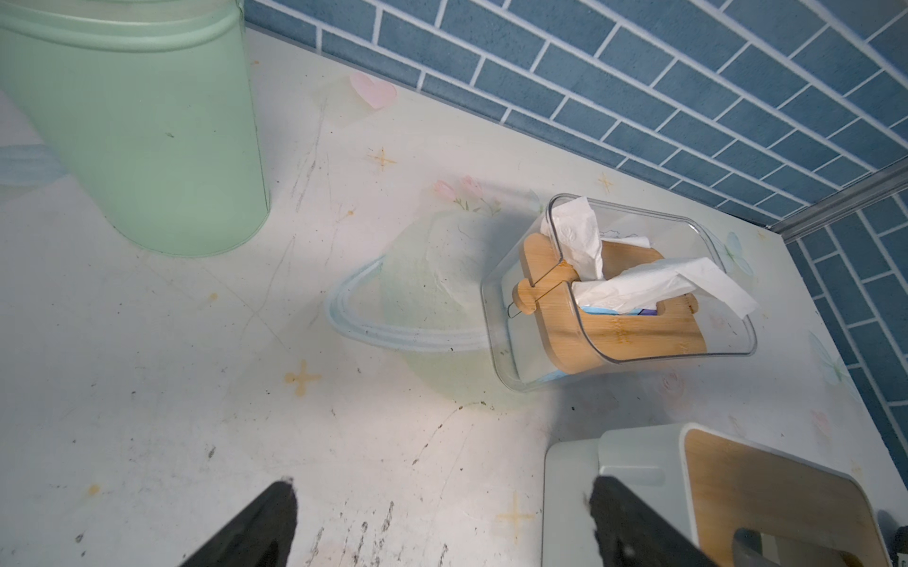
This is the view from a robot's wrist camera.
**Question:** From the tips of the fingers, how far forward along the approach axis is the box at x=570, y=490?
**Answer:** 8.7 centimetres.

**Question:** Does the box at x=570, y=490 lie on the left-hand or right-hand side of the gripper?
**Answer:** Right.

